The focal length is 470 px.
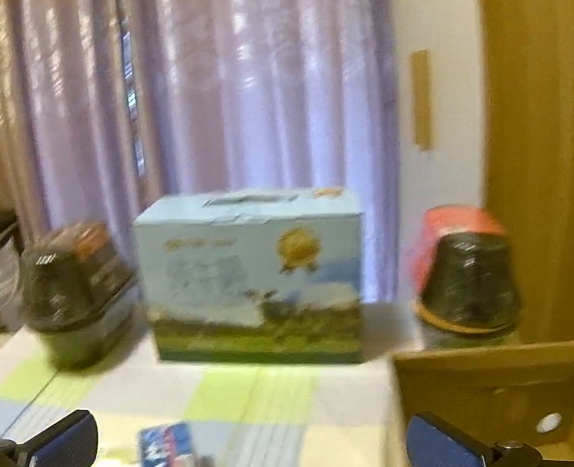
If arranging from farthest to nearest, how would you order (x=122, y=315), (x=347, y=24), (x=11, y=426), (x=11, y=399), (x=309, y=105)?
(x=309, y=105) → (x=347, y=24) → (x=122, y=315) → (x=11, y=399) → (x=11, y=426)

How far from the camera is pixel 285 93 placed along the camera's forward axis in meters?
1.428

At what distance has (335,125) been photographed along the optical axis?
1.431 metres

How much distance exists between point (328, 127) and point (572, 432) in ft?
3.871

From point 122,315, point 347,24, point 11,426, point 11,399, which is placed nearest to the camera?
point 11,426

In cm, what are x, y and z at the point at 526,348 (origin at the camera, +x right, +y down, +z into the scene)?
(21.2, 9.4, 37.2)

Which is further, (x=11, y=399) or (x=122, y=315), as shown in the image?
(x=122, y=315)

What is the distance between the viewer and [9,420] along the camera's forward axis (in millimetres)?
493

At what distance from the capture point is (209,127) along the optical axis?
1501mm

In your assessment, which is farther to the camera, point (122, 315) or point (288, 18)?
point (288, 18)

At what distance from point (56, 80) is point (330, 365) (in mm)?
1386

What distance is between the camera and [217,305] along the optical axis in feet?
1.887

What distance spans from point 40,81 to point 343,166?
106.9 centimetres

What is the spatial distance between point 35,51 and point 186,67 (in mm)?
555

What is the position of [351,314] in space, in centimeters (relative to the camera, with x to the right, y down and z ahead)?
(7.8, 9.6, 56.1)

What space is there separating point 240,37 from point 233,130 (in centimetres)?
30.5

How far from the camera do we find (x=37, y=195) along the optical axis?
154.3cm

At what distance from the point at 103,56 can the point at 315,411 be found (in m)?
1.346

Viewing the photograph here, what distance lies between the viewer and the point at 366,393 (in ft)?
1.752

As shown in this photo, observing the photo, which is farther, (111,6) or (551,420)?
(111,6)

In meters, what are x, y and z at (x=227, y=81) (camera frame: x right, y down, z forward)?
(-0.183, -0.490, 1.463)

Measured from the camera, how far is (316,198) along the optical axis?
58.4 centimetres

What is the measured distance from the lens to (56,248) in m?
0.565
